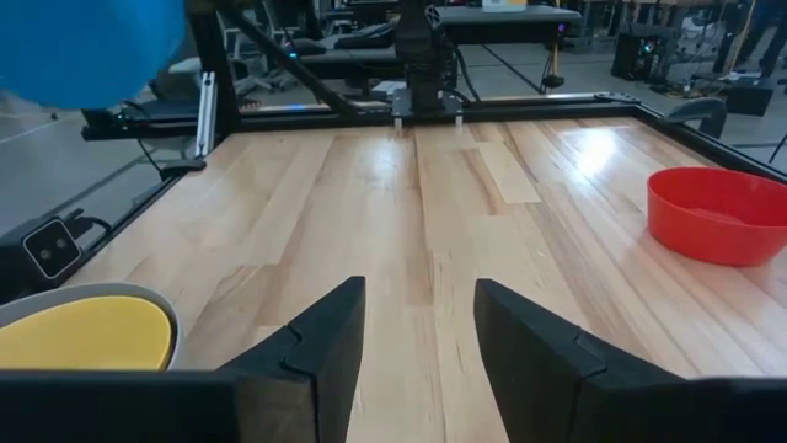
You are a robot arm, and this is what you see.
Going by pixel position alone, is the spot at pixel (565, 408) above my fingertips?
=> no
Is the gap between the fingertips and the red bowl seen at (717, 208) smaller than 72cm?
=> yes
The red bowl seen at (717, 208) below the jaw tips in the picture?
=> no
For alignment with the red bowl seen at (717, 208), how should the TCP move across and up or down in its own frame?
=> 31.4cm to the right and 6.8cm down
